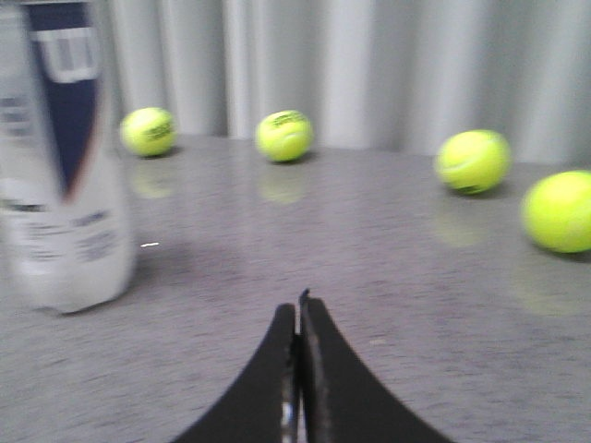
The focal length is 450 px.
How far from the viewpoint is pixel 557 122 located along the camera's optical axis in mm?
558

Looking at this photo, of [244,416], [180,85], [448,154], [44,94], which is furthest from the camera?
[180,85]

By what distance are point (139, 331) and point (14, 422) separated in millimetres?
84

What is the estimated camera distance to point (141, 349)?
0.291m

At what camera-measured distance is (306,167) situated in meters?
0.594

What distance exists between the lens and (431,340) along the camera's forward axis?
0.951ft

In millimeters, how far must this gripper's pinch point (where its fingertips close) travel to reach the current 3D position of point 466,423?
164

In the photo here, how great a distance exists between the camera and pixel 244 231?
435 millimetres

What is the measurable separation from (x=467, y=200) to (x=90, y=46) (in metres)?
0.380

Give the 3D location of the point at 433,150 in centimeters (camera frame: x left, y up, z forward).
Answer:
(-19.7, 8.4, 63.9)

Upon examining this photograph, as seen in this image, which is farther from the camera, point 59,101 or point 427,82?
point 427,82

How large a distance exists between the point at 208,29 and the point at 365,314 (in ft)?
1.799

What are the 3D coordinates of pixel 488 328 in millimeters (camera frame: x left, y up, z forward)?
(-127, -76, 298)

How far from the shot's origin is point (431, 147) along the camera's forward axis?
2.100ft

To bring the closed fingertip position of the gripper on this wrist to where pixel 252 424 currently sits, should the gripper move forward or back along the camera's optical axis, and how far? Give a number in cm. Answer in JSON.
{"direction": "back", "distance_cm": 5.1}

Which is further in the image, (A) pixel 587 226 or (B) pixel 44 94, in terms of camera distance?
(A) pixel 587 226

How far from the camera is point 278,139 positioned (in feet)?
1.895

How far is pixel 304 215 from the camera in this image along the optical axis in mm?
462

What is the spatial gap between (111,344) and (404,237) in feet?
0.837

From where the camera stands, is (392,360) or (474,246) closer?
(392,360)

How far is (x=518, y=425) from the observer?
231 millimetres

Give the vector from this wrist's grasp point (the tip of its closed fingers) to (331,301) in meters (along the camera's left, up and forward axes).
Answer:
(-0.026, -0.034, 0.213)

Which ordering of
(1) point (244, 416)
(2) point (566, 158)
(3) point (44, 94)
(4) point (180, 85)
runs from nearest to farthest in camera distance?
(1) point (244, 416)
(3) point (44, 94)
(2) point (566, 158)
(4) point (180, 85)

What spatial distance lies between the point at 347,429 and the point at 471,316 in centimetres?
27.4

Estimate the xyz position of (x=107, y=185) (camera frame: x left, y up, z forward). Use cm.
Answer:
(12.2, 1.6, 30.3)

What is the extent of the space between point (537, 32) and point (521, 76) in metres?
0.052

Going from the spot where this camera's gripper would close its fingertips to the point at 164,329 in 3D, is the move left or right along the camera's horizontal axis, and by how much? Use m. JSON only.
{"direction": "left", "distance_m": 0.089}
